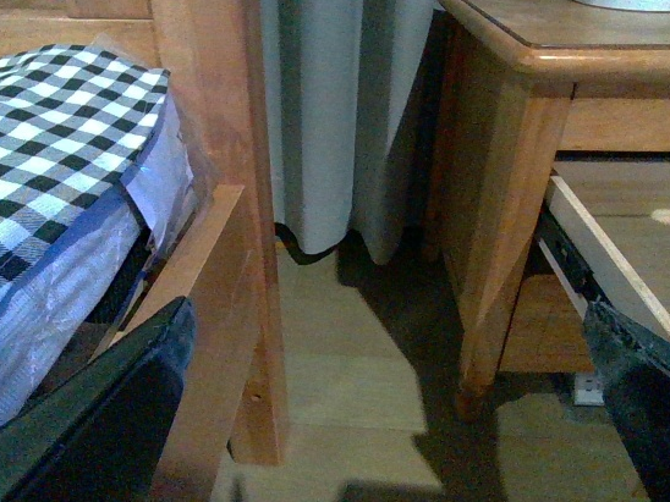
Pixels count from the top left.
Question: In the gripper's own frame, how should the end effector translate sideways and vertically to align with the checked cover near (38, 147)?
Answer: Left 16.0 cm; down 2.1 cm.

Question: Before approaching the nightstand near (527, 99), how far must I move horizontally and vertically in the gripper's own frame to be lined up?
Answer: Right 14.1 cm; down 4.6 cm.

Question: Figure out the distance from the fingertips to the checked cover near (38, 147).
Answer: 21.9 cm.

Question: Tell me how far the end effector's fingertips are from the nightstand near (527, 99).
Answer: 34.5 cm.

